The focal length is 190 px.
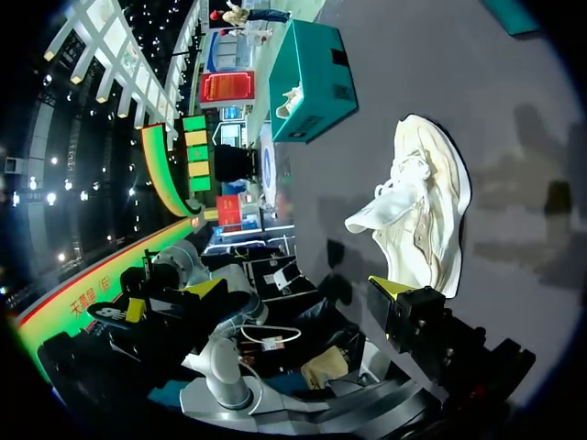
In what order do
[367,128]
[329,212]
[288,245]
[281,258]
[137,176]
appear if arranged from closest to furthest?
1. [367,128]
2. [329,212]
3. [281,258]
4. [288,245]
5. [137,176]

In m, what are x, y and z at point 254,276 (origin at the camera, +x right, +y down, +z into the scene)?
(-0.578, 0.881, 2.467)

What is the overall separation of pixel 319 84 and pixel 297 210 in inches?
26.21

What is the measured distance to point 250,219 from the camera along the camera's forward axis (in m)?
6.646

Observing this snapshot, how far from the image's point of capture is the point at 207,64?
557.0 centimetres

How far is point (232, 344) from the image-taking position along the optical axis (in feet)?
1.375

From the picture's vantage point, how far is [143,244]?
18.157 ft

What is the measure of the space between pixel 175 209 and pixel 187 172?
61.38 inches

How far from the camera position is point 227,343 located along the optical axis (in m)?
0.402

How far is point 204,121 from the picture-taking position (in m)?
6.760

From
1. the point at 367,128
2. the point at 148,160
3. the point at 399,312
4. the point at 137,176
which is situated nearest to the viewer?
the point at 399,312

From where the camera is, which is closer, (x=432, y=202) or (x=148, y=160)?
(x=432, y=202)

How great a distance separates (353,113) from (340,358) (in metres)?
2.138

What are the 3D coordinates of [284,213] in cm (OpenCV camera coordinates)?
(-28.8, 5.4, 436.0)

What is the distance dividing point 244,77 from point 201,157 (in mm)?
3668

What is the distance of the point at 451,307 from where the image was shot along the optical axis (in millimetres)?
212

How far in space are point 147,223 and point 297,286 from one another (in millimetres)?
6811

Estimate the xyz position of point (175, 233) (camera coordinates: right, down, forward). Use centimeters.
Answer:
(-496.9, 92.3, 679.5)

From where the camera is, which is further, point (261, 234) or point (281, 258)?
point (261, 234)

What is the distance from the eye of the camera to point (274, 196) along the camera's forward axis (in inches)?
189.98

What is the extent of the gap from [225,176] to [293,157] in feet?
19.599

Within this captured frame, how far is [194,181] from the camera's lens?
274.36 inches
